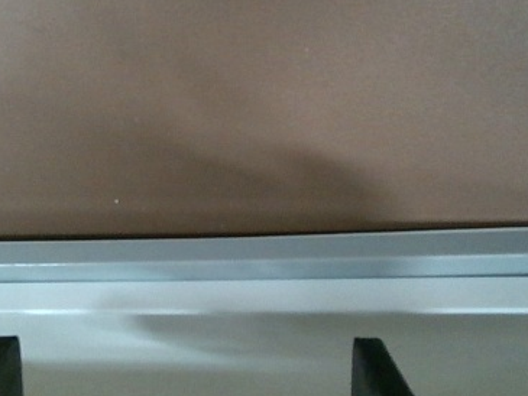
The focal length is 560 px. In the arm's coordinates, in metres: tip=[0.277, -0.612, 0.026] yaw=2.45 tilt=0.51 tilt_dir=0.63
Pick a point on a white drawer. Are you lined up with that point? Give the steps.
White drawer: pixel (233, 255)
Where the gripper would land: (193, 340)
Offset right in the image ≈ 0.011 m
Offset up in the image ≈ 0.023 m
Image right, in the arm's axes = (cos(yaw), sin(yaw)) = (cos(2.45), sin(2.45)) = (-0.770, 0.638)
Image up, in the arm's axes = (-sin(yaw), cos(yaw)) = (-0.638, -0.770)
Move = offset right × image right + offset up × image up = 0.011 × (-0.770, 0.638) + 0.023 × (-0.638, -0.770) = (-0.023, -0.011) m
Target = tip + move = (0.277, -0.612) + (-0.023, -0.011) = (0.254, -0.623) m
Distance to move = √((-0.023)² + (-0.011)²) = 0.025 m
Lined up (within 0.02 m)? 0.025 ≥ 0.02, so no
